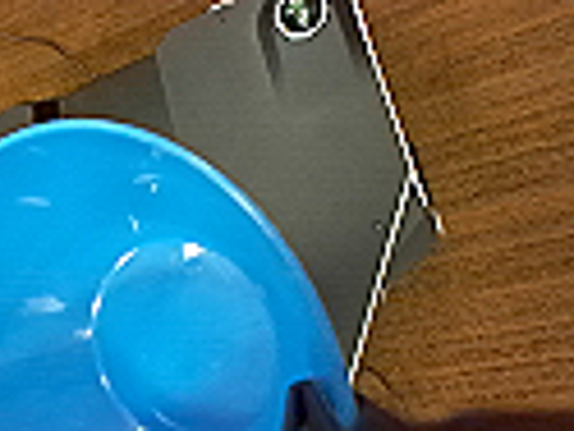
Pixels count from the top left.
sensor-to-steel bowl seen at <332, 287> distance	not in this picture
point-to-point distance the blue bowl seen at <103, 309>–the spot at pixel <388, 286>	0.277 m
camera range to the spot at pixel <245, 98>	0.438 m
